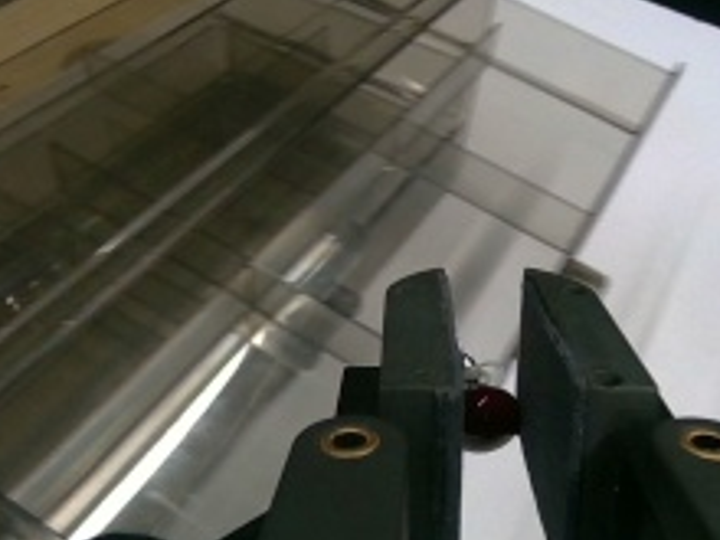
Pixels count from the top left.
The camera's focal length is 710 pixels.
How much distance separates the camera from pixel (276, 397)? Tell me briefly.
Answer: Estimated at 24.9 cm.
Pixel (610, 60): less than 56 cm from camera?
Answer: Yes
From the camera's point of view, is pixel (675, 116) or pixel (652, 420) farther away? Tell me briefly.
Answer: Pixel (675, 116) lies farther out.
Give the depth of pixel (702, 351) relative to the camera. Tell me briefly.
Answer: About 27.3 cm.
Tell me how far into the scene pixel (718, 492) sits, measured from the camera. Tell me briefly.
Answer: 5.9 cm.
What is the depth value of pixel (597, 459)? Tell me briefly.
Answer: It's about 7.3 cm away.
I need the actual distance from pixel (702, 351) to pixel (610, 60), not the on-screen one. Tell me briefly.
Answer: Straight line: 12.2 cm.
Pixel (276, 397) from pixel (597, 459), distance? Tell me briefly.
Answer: Approximately 18.6 cm.
